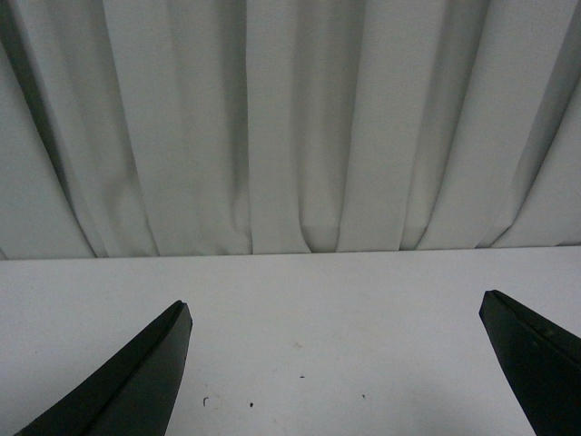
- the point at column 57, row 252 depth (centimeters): 55.1
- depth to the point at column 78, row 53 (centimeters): 38.7
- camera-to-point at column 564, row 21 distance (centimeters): 36.2
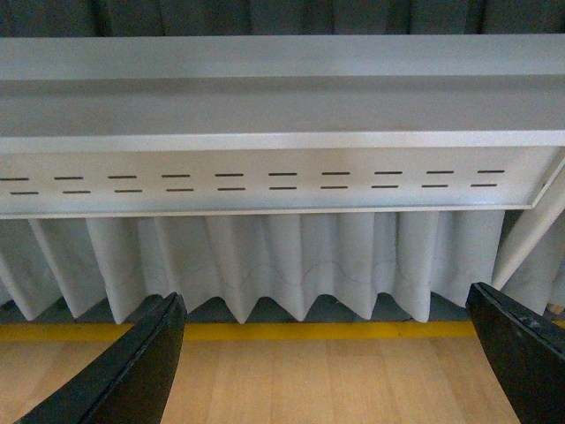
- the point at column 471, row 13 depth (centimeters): 53.3
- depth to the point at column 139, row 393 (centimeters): 7.6
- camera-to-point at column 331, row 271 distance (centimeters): 77.5
